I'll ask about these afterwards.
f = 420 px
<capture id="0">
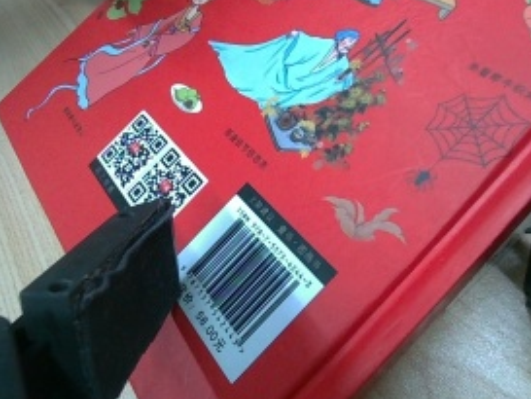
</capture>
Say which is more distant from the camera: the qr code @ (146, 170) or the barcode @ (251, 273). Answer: qr code
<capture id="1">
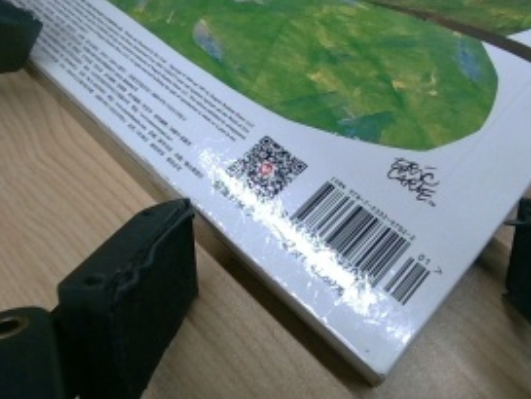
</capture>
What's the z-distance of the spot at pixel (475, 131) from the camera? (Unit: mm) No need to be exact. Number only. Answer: 91
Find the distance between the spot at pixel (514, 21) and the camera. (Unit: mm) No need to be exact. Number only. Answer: 121
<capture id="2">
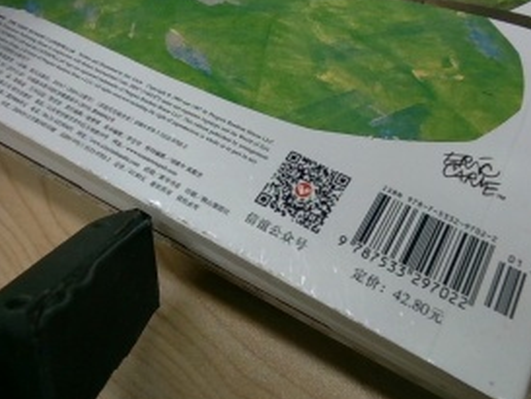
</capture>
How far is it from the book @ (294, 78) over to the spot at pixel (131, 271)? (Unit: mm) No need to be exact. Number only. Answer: 51
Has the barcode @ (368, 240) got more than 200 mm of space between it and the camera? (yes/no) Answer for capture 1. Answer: no
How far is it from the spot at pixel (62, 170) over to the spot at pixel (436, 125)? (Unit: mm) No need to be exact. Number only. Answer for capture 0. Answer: 116
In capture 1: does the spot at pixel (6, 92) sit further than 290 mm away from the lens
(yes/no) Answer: no
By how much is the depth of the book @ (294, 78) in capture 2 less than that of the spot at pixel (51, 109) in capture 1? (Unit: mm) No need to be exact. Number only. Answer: 50
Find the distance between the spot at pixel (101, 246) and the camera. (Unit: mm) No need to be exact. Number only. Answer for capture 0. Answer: 74
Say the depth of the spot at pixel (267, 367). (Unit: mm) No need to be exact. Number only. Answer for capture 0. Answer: 81
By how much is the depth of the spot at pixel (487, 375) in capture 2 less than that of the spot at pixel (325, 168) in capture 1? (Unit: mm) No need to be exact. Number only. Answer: 32
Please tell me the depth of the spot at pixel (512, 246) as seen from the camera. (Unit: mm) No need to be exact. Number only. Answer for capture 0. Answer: 100
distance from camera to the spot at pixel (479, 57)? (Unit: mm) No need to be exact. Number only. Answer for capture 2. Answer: 88
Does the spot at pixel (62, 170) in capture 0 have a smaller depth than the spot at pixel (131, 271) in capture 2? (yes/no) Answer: no
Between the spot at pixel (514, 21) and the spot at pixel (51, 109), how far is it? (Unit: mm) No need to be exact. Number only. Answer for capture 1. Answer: 148
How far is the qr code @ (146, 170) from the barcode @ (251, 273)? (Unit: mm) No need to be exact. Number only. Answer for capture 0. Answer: 48
